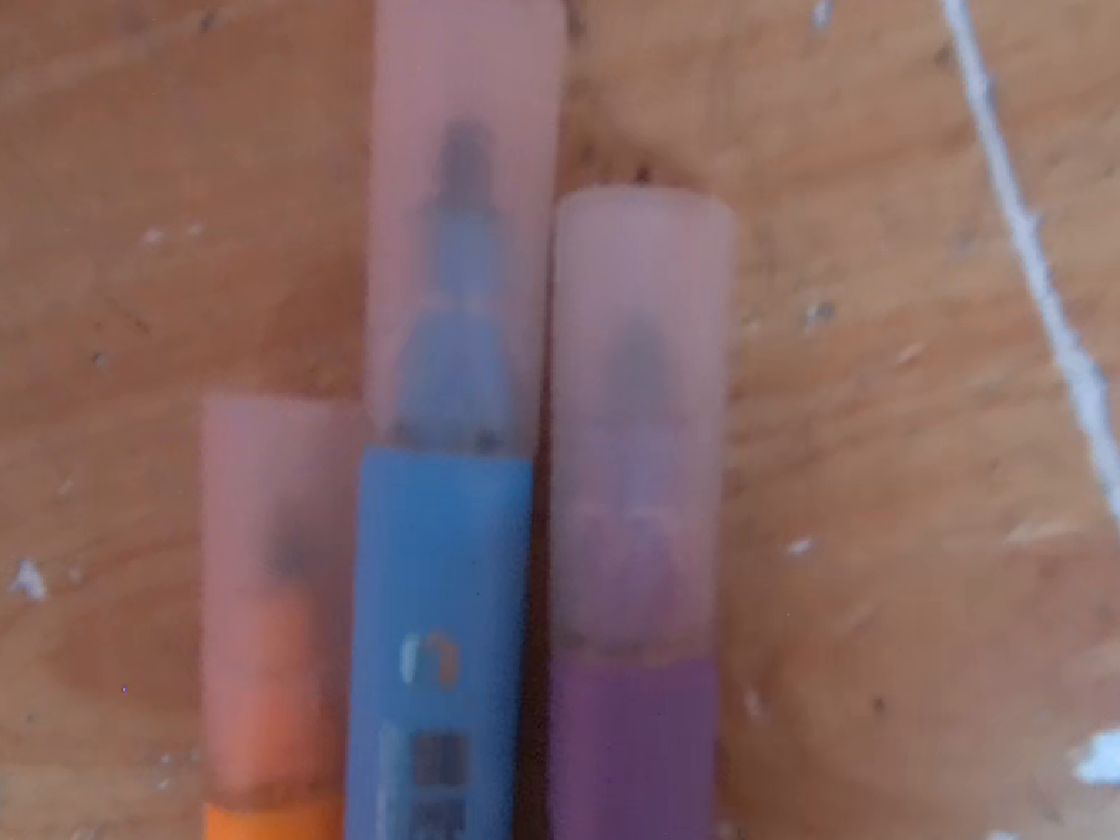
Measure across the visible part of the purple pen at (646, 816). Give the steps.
Actual size ≈ 1.4 cm
Edge pixels: (550, 813), (711, 819)
Size in pixels = sqrt((711 - 550)^2 + (819 - 813)^2) = 161 px
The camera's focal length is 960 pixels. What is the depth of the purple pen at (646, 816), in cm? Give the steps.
Depth = focal length * actual size / size in pixels = 960 * 1.4 / 161 = 8.3 cm
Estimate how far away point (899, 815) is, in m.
0.091
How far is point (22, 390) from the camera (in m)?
0.104
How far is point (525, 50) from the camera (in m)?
0.080
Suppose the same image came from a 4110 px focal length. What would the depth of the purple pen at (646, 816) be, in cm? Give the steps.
Depth = focal length * actual size / size in pixels = 4110 * 1.4 / 161 = 35.7 cm
